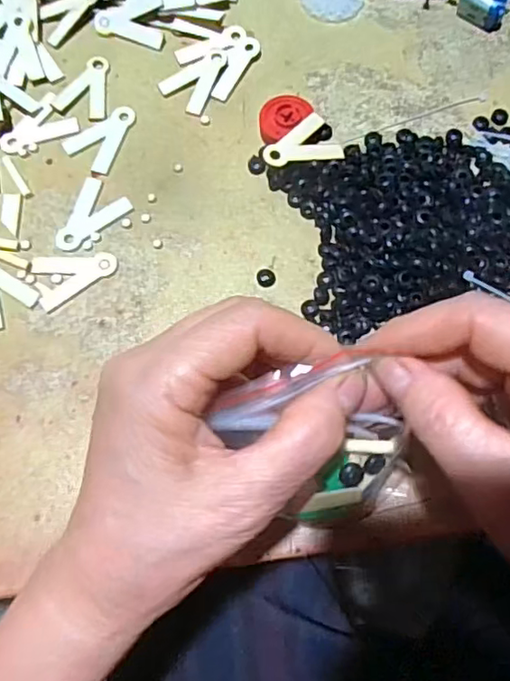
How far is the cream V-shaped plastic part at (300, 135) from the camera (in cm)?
32.5
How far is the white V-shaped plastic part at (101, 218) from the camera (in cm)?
32.5
